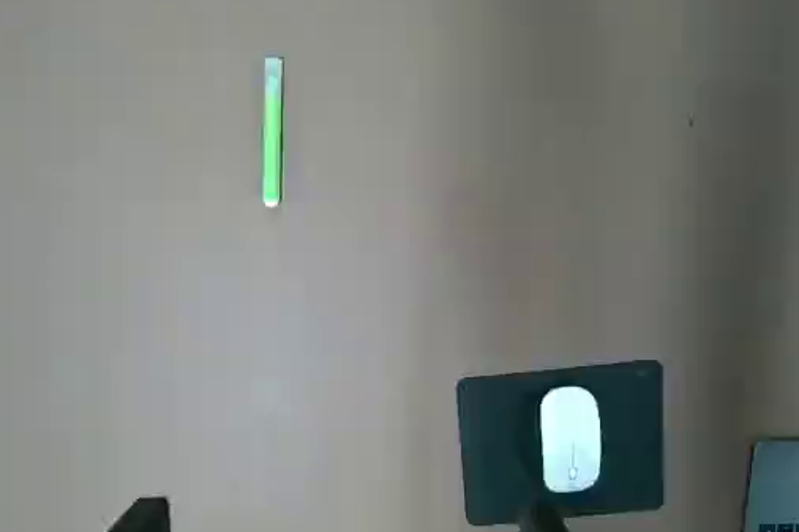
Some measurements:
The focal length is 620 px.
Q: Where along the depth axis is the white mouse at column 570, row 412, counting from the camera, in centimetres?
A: ~60.0 centimetres
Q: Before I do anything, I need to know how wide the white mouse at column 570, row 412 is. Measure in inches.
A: ~2.3 inches
